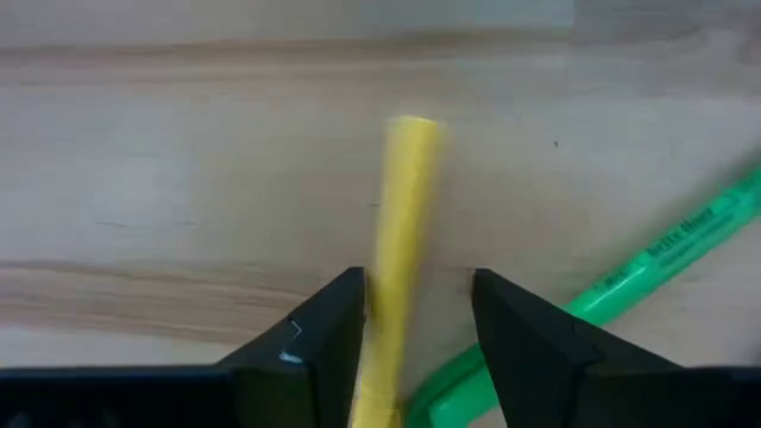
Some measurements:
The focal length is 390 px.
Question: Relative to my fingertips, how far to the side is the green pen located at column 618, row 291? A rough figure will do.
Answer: I'd say 0.05 metres right.

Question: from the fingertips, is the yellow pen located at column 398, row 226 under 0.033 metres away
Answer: Yes.

